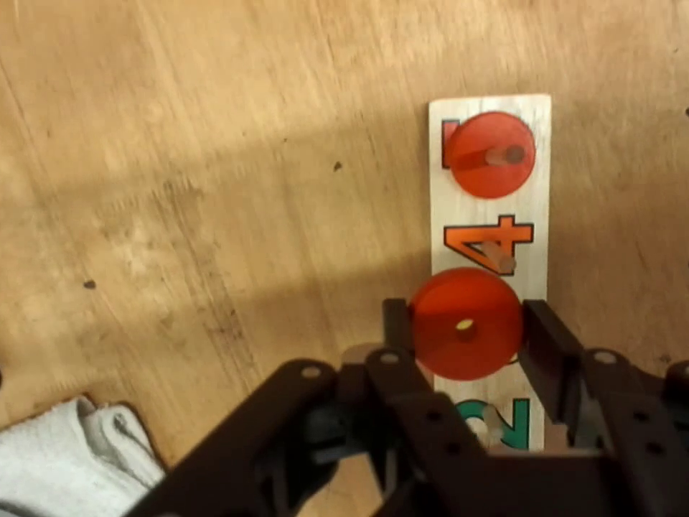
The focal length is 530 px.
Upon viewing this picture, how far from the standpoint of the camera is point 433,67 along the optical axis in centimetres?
23.9

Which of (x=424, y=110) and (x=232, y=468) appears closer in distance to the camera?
(x=232, y=468)

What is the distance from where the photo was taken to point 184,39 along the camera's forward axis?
0.250 meters

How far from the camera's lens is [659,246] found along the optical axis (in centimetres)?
24.2

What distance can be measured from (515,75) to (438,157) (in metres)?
0.050

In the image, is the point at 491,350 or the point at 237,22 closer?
the point at 491,350

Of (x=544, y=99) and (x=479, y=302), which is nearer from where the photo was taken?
(x=479, y=302)

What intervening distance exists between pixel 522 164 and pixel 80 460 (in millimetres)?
265

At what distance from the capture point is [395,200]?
25.3 cm

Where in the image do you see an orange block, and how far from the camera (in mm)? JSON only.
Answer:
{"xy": [461, 299], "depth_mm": 162}

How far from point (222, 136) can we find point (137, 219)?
2.41 inches

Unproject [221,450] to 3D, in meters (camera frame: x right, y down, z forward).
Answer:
(-0.022, 0.034, 0.094)

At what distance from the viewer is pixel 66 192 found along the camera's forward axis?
273mm

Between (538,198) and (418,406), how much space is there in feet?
0.567

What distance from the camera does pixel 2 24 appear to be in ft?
0.852

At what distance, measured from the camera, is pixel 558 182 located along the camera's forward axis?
242mm

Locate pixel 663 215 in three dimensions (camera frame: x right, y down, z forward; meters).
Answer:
(0.149, -0.020, 0.239)

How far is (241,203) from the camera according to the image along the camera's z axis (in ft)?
0.861
